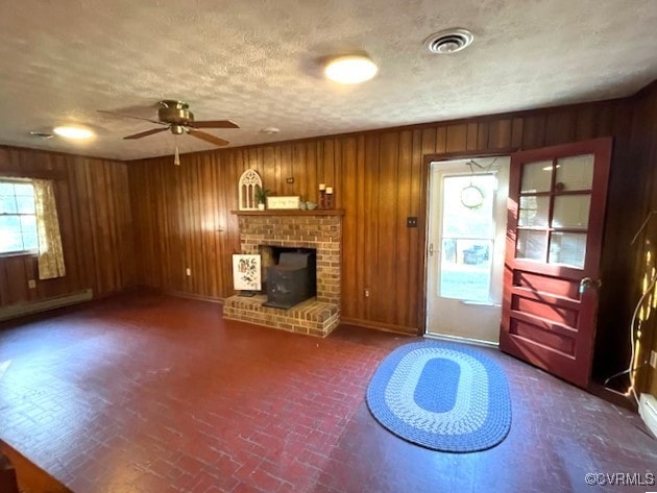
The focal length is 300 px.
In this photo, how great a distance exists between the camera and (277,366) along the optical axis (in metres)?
2.94

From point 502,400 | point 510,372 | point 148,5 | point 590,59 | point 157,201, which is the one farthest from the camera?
point 157,201

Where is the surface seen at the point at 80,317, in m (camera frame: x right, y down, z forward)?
(-3.53, 1.01, 4.32)

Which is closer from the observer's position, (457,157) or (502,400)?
(502,400)

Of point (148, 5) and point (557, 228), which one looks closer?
point (148, 5)

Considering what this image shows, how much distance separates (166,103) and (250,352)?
97.2 inches

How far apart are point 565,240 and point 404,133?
75.2 inches

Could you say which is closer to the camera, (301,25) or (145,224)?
(301,25)

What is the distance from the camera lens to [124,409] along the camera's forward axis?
7.61 feet

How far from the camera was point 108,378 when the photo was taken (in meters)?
2.73

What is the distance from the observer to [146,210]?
5.61 metres

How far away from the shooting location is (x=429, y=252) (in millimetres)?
3594

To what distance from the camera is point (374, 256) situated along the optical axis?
12.4ft

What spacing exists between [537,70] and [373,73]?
1113 millimetres

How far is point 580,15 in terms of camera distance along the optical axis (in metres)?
1.46

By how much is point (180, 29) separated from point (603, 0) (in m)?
1.98

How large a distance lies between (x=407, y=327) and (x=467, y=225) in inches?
54.8

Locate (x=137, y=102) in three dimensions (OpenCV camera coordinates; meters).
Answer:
(-1.61, -1.21, 2.55)

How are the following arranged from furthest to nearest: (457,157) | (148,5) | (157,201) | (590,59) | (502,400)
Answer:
(157,201), (457,157), (502,400), (590,59), (148,5)

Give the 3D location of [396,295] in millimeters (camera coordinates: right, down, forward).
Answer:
(833, 598, 3703)

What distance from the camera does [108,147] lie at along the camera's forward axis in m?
4.41

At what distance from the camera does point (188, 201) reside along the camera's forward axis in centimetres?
513

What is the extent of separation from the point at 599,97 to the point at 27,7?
380cm
